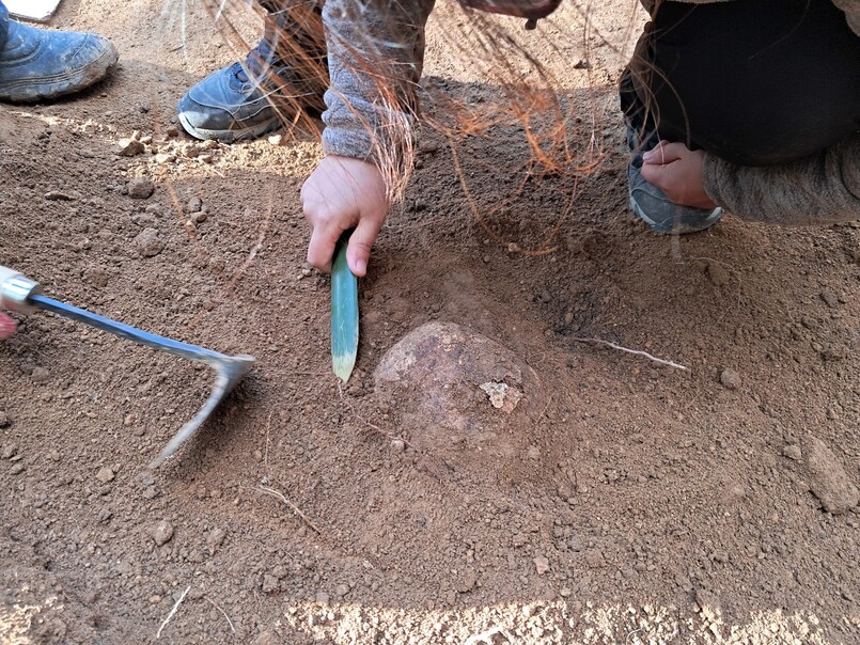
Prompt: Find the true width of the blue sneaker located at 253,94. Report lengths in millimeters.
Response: roughly 86mm

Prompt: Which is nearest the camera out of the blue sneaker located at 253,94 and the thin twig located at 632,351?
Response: Should be the thin twig.

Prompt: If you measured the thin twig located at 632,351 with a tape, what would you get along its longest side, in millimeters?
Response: It measures roughly 112mm.

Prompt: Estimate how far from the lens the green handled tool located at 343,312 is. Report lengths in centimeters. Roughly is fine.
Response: It's 81cm away.

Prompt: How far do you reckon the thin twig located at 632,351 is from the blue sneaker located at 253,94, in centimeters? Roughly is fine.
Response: I'd say 54cm.

